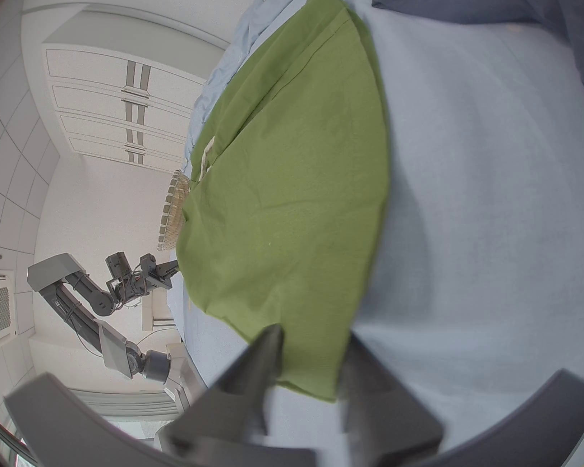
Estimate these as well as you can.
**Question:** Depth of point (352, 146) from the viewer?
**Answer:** Depth: 9.6 cm.

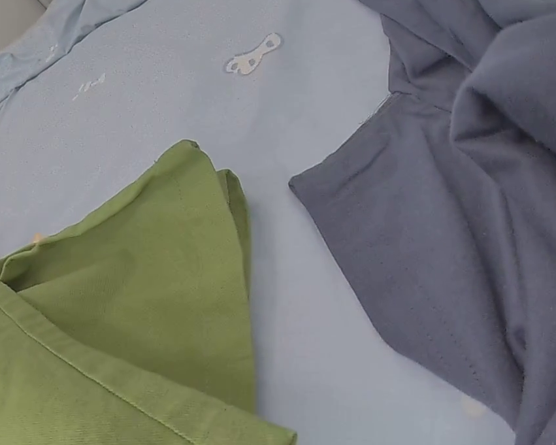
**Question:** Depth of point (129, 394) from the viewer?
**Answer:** Depth: 9.5 cm.

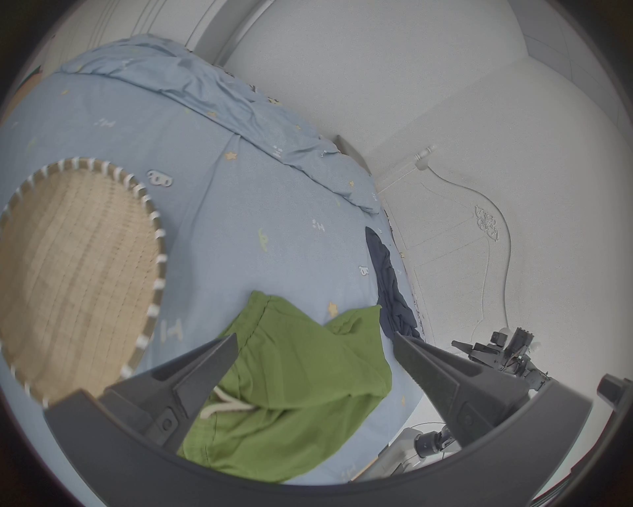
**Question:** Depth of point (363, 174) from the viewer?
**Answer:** Depth: 89.0 cm.

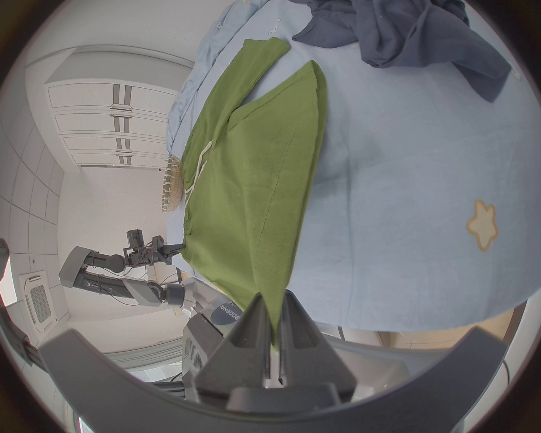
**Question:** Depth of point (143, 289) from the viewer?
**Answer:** Depth: 34.6 cm.

